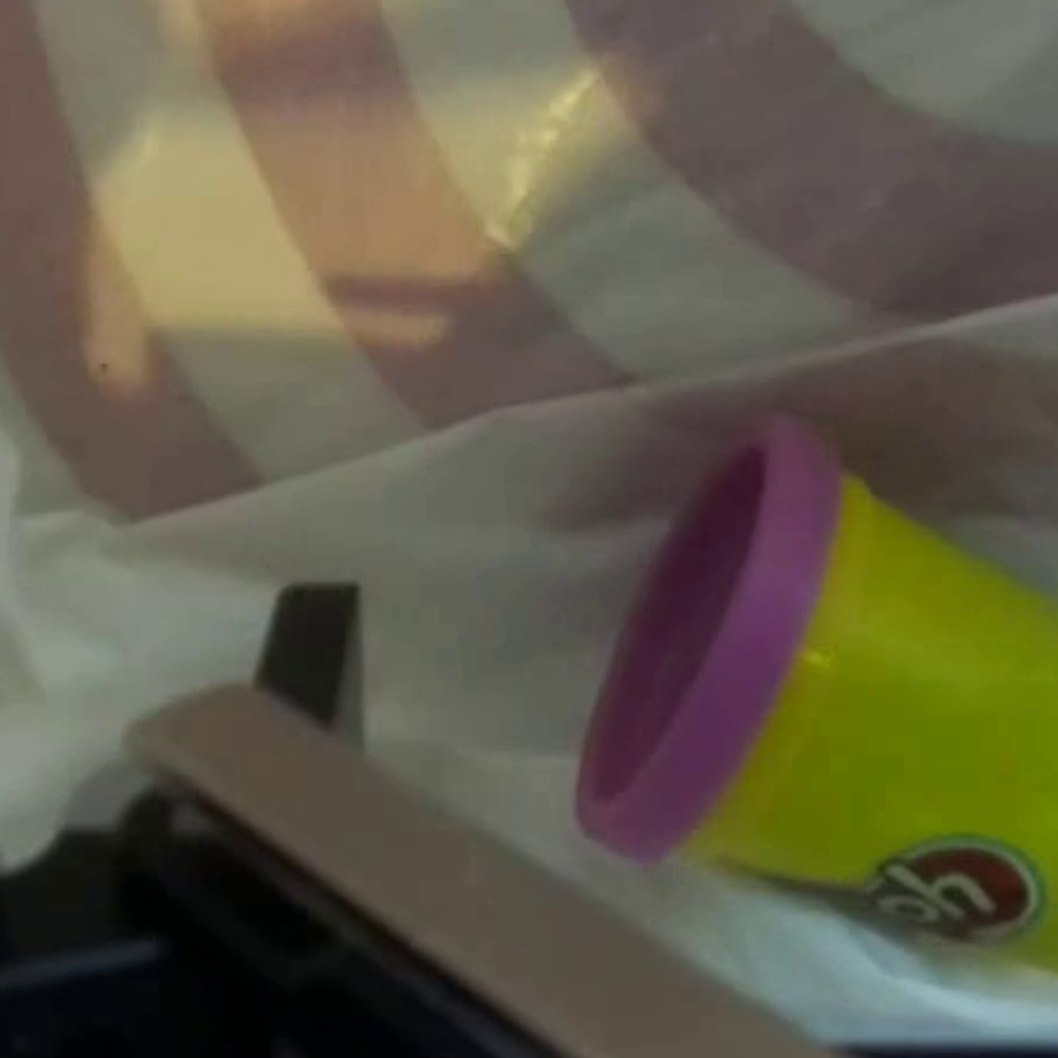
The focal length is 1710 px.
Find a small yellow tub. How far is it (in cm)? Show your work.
Position in the image: (972, 730)
Opposite edges: (826, 907), (996, 567)
Size in pixels = √((996 - 826)² + (907 - 567)²) = 380 px
Real size ≈ 4.2 cm
Depth = focal length × real size / size in pixels = 1710 × 4.2 / 380 = 18.9 cm
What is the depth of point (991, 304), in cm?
19.7
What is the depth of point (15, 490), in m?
0.23
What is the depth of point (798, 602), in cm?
17.4
